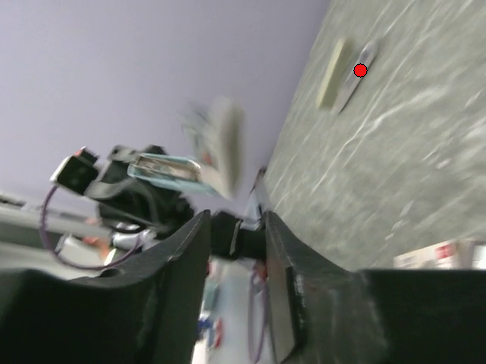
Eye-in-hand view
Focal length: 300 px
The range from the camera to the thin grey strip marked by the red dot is 42 cm.
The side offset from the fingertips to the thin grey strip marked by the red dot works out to 16 cm to the right.
